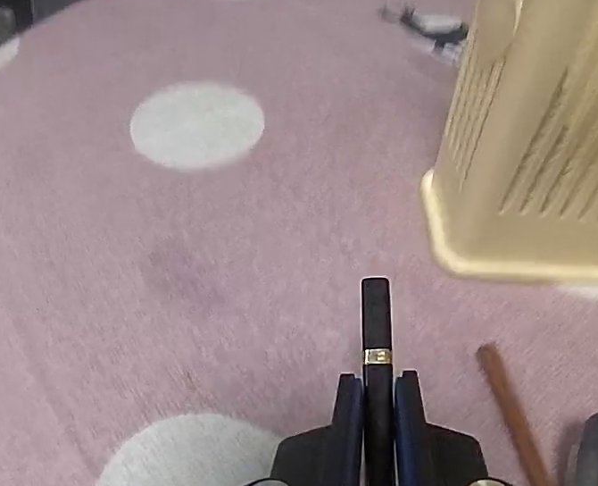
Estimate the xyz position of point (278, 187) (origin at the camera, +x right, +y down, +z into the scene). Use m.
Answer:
(-0.009, -0.025, 0.241)

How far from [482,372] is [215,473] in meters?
0.099

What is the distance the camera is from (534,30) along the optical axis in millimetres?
140

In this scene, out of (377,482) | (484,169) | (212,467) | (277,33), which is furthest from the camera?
(277,33)

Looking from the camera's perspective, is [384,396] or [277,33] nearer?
[384,396]

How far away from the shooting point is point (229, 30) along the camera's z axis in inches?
13.31

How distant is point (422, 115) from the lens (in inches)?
11.43

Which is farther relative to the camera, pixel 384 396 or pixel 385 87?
pixel 385 87

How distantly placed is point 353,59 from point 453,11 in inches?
5.34

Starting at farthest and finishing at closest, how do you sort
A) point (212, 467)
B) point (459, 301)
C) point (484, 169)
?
point (459, 301)
point (484, 169)
point (212, 467)

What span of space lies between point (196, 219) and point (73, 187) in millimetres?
62

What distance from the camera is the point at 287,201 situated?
23.6 centimetres

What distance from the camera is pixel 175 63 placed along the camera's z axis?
0.307 metres

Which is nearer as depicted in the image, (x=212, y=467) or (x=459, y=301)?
(x=212, y=467)

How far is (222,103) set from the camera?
0.282 metres

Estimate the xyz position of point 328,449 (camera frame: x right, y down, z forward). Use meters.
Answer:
(0.005, 0.037, 0.094)

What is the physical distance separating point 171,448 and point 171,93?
0.194 metres

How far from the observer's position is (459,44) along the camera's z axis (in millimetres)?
357

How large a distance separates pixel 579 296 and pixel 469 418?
0.082 metres

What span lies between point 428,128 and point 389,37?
4.13 inches

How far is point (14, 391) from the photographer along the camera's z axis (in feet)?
0.545

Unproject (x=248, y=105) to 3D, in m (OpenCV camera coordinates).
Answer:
(-0.028, -0.072, 0.283)

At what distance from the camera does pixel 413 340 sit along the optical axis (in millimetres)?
193
